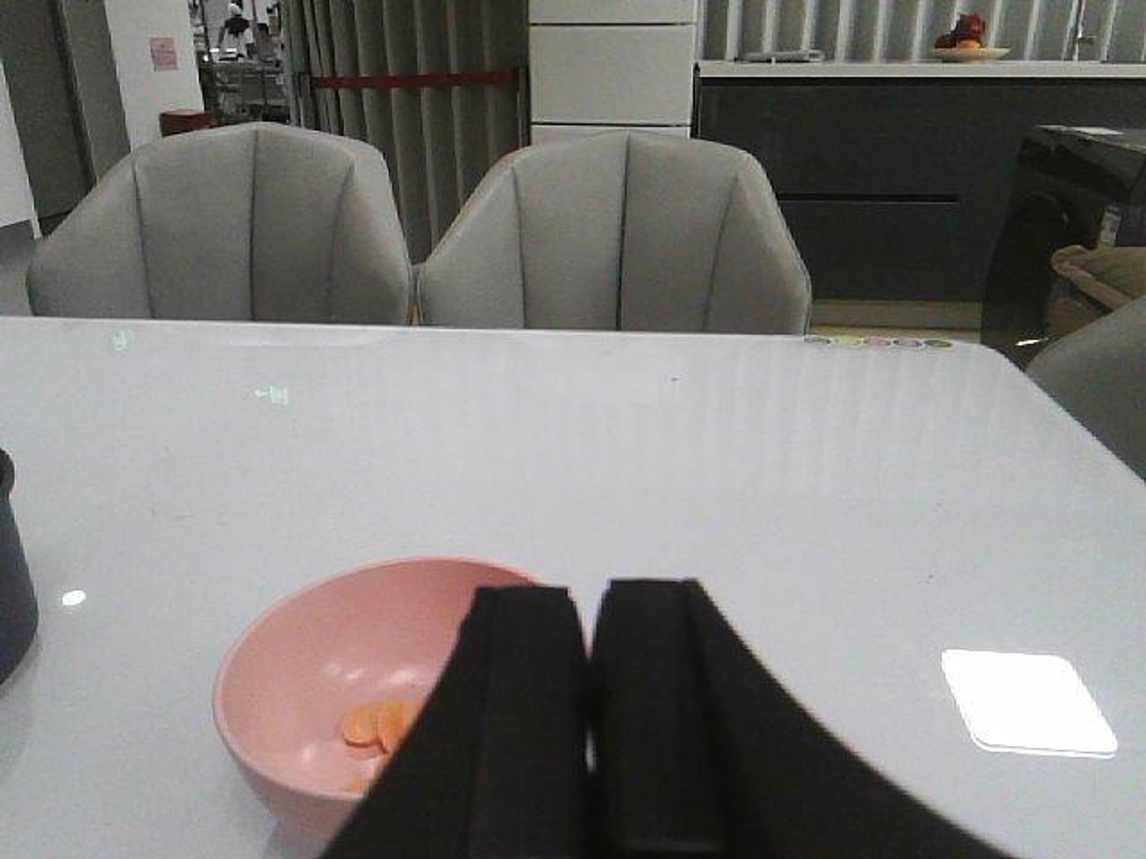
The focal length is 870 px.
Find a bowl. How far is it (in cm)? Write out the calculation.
Pixel: (367, 634)
Endpoints: (282, 601), (405, 699)
Apparent size = sqrt((405 - 282)^2 + (699 - 601)^2) = 157 px
Real size: about 7.1 cm
Depth = focal length * real size / apparent size = 870 * 7.1 / 157 = 39.3 cm
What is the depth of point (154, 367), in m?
0.84
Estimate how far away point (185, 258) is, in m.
1.21
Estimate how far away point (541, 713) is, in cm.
8.7
